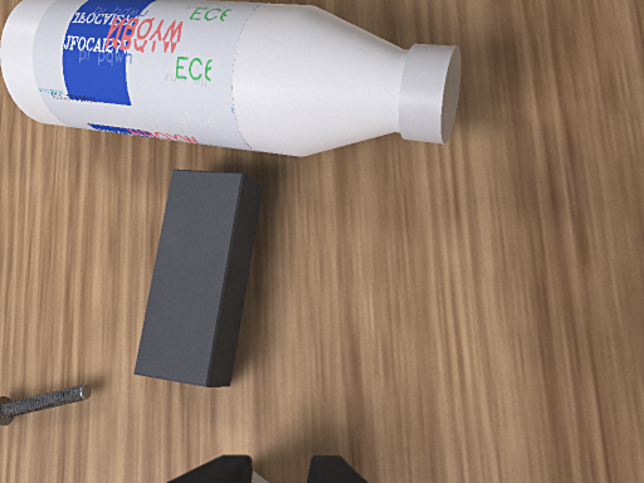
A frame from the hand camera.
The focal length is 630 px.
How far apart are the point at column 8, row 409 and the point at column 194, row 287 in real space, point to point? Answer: 9.4 centimeters
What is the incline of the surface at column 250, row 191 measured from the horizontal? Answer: 90 deg
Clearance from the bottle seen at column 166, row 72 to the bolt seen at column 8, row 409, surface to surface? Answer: 9.5 centimeters
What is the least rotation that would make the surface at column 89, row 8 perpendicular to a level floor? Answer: 63 deg
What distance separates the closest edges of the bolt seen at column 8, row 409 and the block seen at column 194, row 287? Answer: 2.9 centimeters
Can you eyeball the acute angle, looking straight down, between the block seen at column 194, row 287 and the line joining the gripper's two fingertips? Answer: 82 deg
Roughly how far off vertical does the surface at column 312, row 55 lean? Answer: 69 deg
